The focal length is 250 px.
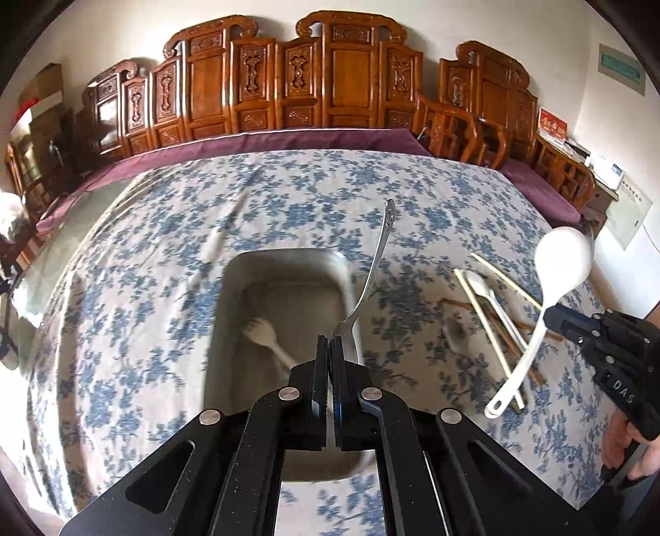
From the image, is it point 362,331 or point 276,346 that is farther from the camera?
point 362,331

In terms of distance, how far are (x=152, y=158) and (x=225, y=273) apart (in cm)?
117.3

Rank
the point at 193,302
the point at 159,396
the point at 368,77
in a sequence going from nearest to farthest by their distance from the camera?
the point at 159,396 → the point at 193,302 → the point at 368,77

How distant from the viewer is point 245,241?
0.343m

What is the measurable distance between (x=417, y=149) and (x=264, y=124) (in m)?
0.722

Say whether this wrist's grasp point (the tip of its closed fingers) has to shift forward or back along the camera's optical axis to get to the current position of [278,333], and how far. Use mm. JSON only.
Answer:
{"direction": "forward", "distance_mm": 124}

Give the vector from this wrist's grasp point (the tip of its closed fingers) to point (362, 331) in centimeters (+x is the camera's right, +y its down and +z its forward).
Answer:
(3.5, 1.8, 13.0)

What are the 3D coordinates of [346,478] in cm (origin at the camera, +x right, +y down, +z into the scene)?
(1.4, 16.3, 16.2)

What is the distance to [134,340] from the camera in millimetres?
233

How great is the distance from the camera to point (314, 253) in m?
0.260

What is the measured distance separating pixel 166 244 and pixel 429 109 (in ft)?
3.699

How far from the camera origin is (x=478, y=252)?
34.9cm

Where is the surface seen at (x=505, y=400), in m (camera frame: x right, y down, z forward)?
(0.145, 0.099, 0.156)

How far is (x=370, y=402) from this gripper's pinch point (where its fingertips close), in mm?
58

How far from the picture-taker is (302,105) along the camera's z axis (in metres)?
0.984

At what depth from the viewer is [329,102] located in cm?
98.0

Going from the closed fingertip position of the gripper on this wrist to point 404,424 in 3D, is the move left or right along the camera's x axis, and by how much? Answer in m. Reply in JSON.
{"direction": "right", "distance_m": 0.022}

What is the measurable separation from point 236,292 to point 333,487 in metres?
0.210

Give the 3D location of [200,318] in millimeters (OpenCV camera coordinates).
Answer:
(-147, 43, 261)

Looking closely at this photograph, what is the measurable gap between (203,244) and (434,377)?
13.69 inches

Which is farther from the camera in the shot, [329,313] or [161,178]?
[161,178]

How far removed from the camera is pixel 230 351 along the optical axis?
226mm

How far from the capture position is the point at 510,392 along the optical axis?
0.508 ft

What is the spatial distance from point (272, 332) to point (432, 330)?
170 millimetres

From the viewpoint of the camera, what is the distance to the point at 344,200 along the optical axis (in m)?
0.416

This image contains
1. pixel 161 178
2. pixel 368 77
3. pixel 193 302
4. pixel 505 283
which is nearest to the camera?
pixel 193 302

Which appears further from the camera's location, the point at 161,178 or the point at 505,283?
the point at 161,178
